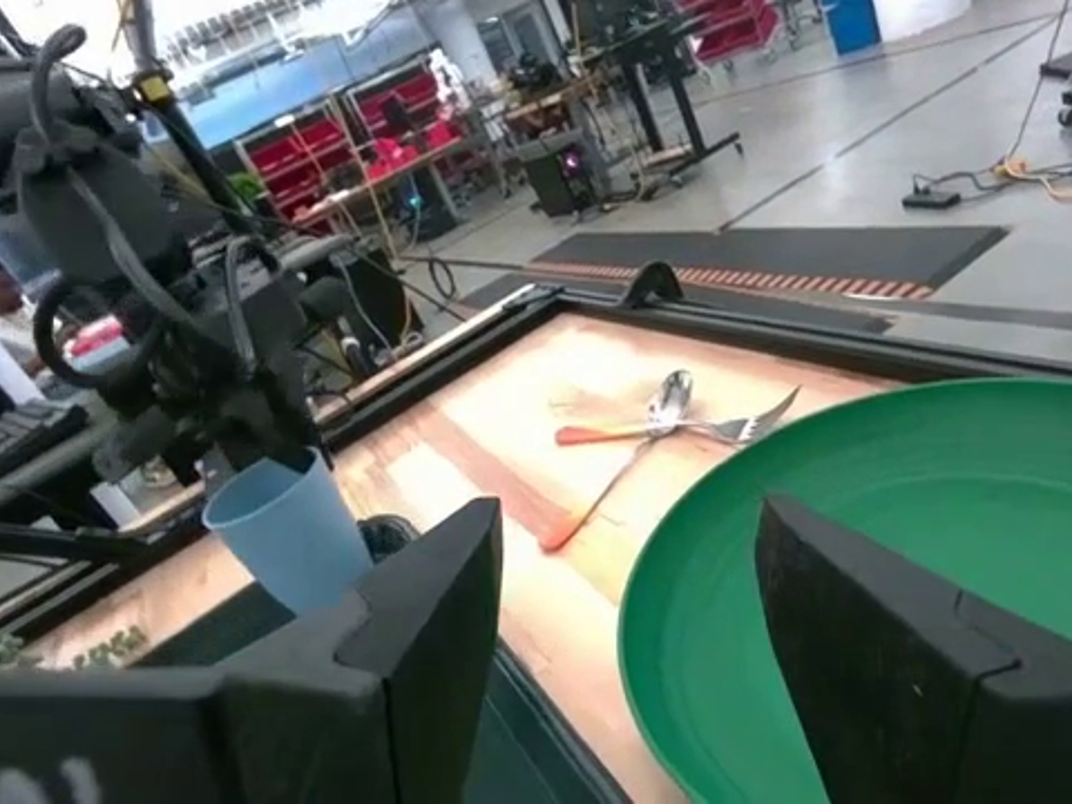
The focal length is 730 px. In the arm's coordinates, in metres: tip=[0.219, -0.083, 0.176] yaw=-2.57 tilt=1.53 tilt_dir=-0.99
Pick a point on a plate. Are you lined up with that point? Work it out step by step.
Plate: at (1068, 492)
Spot straight below the gripper: below the image
Offset right in the image ~ 0.150 m
Offset up in the image ~ 0.181 m
Image right, in the arm's axes = (cos(yaw), sin(yaw)) = (cos(-2.57), sin(-2.57)) = (-0.841, -0.541)
Image up, in the arm's axes = (-sin(yaw), cos(yaw)) = (0.541, -0.841)
Move = offset right * image right + offset up * image up = 0.150 * (-0.841, -0.541) + 0.181 * (0.541, -0.841) = (-0.028, -0.233) m
New position = tip + move = (0.219, -0.083) + (-0.028, -0.233) = (0.191, -0.316) m
Length of the move = sqrt((-0.028)**2 + (-0.233)**2) = 0.235 m
Lined up (within 0.02 m)? 0.235 >= 0.02, so no
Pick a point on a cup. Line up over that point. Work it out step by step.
Cup: at (278, 514)
Spot straight below the gripper: below the image
Offset right in the image ~ -0.233 m
Offset up in the image ~ 0.282 m
Image right, in the arm's axes = (cos(yaw), sin(yaw)) = (cos(-2.57), sin(-2.57)) = (-0.841, -0.541)
Image up, in the arm's axes = (-sin(yaw), cos(yaw)) = (0.541, -0.841)
Move = offset right * image right + offset up * image up = -0.233 * (-0.841, -0.541) + 0.282 * (0.541, -0.841) = (0.349, -0.111) m
New position = tip + move = (0.219, -0.083) + (0.349, -0.111) = (0.568, -0.194) m
Length of the move = sqrt(0.349**2 + (-0.111)**2) = 0.366 m
Lined up already (within 0.02 m)? 0.366 >= 0.02, so no
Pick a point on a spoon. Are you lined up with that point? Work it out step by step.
Spoon: at (671, 400)
Spot straight below the gripper: below the image
Offset right in the image ~ 0.004 m
Offset up in the image ~ 0.396 m
Image right, in the arm's axes = (cos(yaw), sin(yaw)) = (cos(-2.57), sin(-2.57)) = (-0.841, -0.541)
Image up, in the arm's axes = (-sin(yaw), cos(yaw)) = (0.541, -0.841)
Move = offset right * image right + offset up * image up = 0.004 * (-0.841, -0.541) + 0.396 * (0.541, -0.841) = (0.211, -0.335) m
New position = tip + move = (0.219, -0.083) + (0.211, -0.335) = (0.430, -0.418) m
Length of the move = sqrt(0.211**2 + (-0.335)**2) = 0.396 m
Lined up (within 0.02 m)? 0.396 >= 0.02, so no
